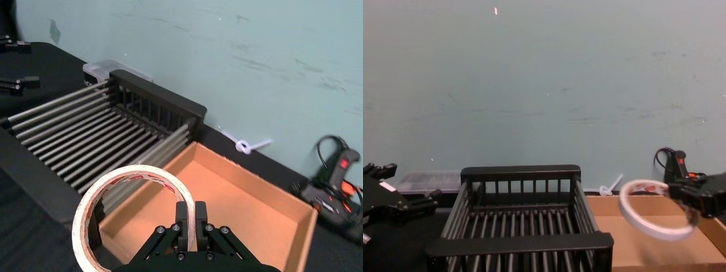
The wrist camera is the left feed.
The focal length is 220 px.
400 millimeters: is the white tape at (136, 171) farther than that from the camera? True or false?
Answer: false
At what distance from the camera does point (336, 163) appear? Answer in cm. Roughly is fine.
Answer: I'd say 32 centimeters.
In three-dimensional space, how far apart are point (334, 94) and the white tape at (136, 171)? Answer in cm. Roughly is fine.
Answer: They're about 29 centimeters apart.
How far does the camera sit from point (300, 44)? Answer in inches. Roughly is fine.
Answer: Looks like 12 inches.
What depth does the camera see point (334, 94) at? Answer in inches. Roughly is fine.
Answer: Around 12 inches.
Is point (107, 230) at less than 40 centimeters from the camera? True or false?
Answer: true
